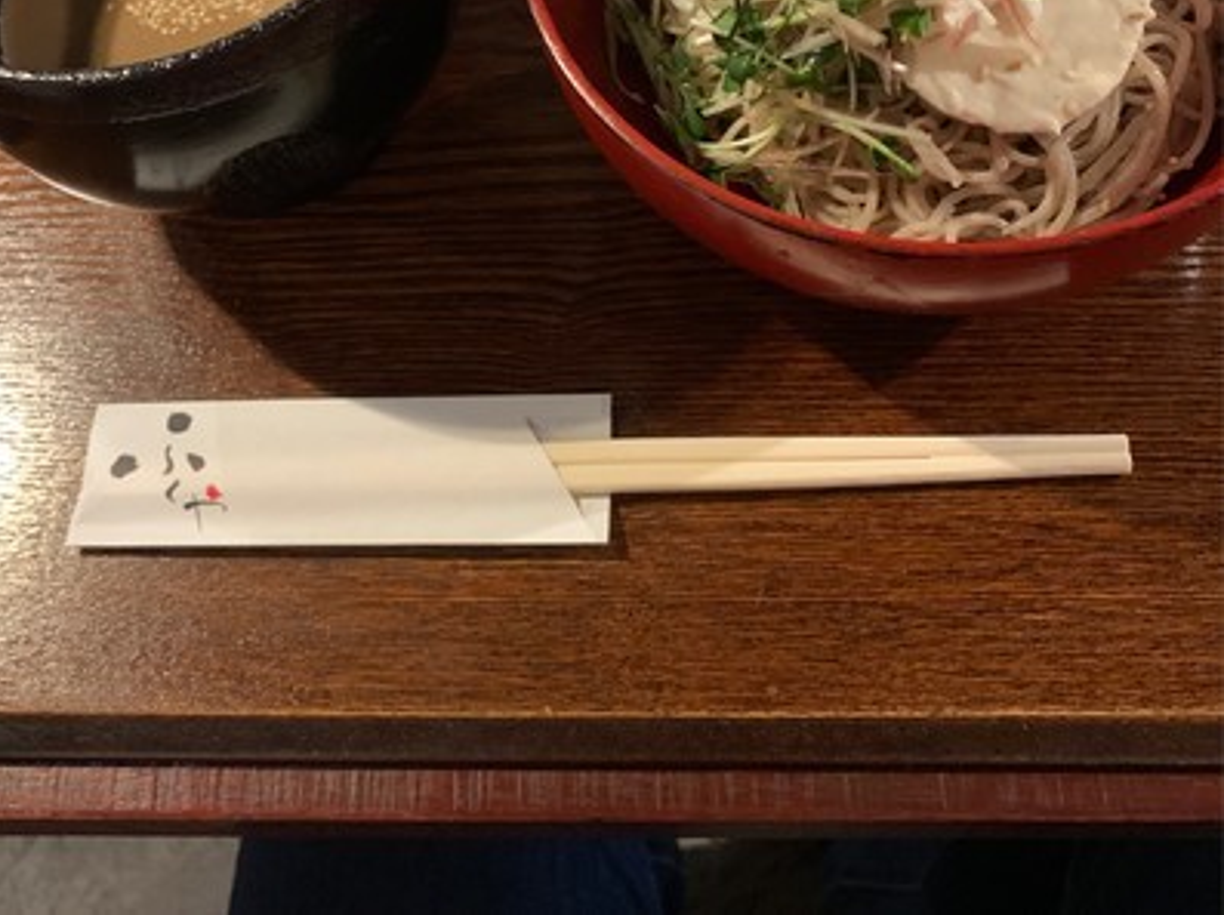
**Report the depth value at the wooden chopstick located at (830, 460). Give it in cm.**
52.2

